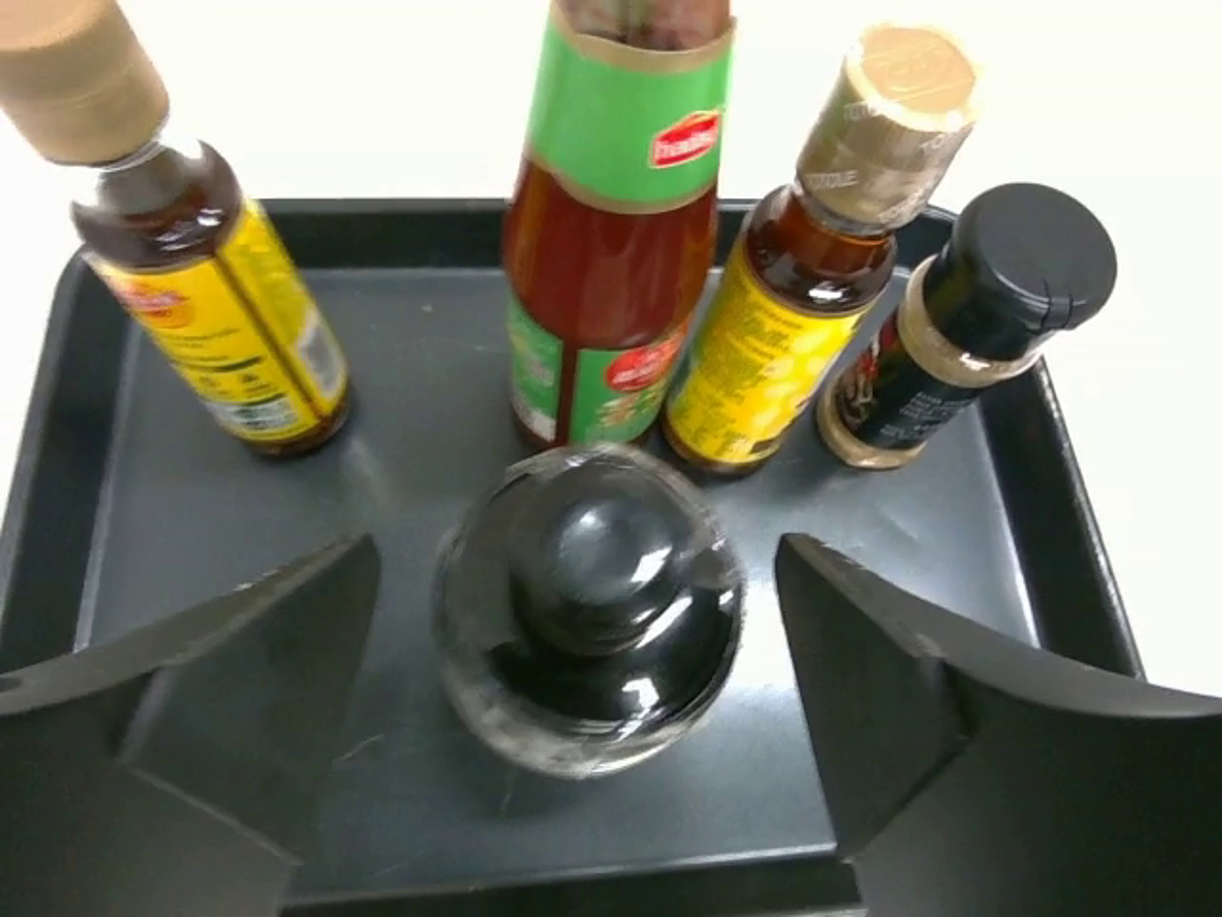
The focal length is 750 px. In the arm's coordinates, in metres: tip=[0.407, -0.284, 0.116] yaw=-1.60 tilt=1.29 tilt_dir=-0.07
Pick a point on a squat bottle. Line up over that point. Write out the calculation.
Squat bottle: at (583, 612)
Going straight down, the gripper lands at: (544, 642)
Offset right in the image ≈ 0.000 m
Offset up in the image ≈ -0.019 m, ignoring height (the point only appears above the landing spot because of the viewpoint)
Image right, in the arm's axes = (cos(yaw), sin(yaw)) = (cos(-1.60), sin(-1.60)) = (-0.029, -1.000)
Image up, in the arm's axes = (-sin(yaw), cos(yaw)) = (1.000, -0.029)
Move = offset right · image right + offset up · image up = 0.000 · (-0.029, -1.000) + (-0.019) · (1.000, -0.029) = (-0.019, 0.001) m
Goal = tip + move = (0.407, -0.284) + (-0.019, 0.001) = (0.388, -0.283) m
Length of the move = √((-0.019)² + 0.001²) = 0.019 m
Lined up to begin with (within 0.02 m)? 0.019 < 0.02, so yes
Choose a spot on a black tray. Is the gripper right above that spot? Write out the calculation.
Black tray: at (115, 535)
Going straight down, the gripper lands at: (544, 642)
Offset right in the image ≈ -0.139 m
Offset up in the image ≈ 0.032 m
Image right, in the arm's axes = (cos(yaw), sin(yaw)) = (cos(-1.60), sin(-1.60)) = (-0.029, -1.000)
Image up, in the arm's axes = (-sin(yaw), cos(yaw)) = (1.000, -0.029)
Move = offset right · image right + offset up · image up = -0.139 · (-0.029, -1.000) + 0.032 · (1.000, -0.029) = (0.036, 0.138) m
Goal = tip + move = (0.407, -0.284) + (0.036, 0.138) = (0.443, -0.146) m
Length of the move = √(0.036² + 0.138²) = 0.143 m
Lined up (within 0.02 m)? 0.143 ≥ 0.02, so no
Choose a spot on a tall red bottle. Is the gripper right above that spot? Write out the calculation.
Tall red bottle: at (611, 249)
Going straight down, the gripper lands at: (544, 642)
Offset right in the image ≈ 0.006 m
Offset up in the image ≈ 0.058 m
Image right, in the arm's axes = (cos(yaw), sin(yaw)) = (cos(-1.60), sin(-1.60)) = (-0.029, -1.000)
Image up, in the arm's axes = (-sin(yaw), cos(yaw)) = (1.000, -0.029)
Move = offset right · image right + offset up · image up = 0.006 · (-0.029, -1.000) + 0.058 · (1.000, -0.029) = (0.058, -0.008) m
Goal = tip + move = (0.407, -0.284) + (0.058, -0.008) = (0.465, -0.292) m
Length of the move = √(0.058² + (-0.008)²) = 0.059 m
Lined up (within 0.02 m)? 0.059 ≥ 0.02, so no
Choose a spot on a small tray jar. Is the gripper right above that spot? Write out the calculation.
Small tray jar: at (965, 316)
Going straight down, the gripper lands at: (544, 642)
Offset right in the image ≈ 0.100 m
Offset up in the image ≈ 0.065 m
Image right, in the arm's axes = (cos(yaw), sin(yaw)) = (cos(-1.60), sin(-1.60)) = (-0.029, -1.000)
Image up, in the arm's axes = (-sin(yaw), cos(yaw)) = (1.000, -0.029)
Move = offset right · image right + offset up · image up = 0.100 · (-0.029, -1.000) + 0.065 · (1.000, -0.029) = (0.062, -0.102) m
Goal = tip + move = (0.407, -0.284) + (0.062, -0.102) = (0.469, -0.386) m
Length of the move = √(0.062² + (-0.102)²) = 0.119 m
Lined up (within 0.02 m)? 0.119 ≥ 0.02, so no
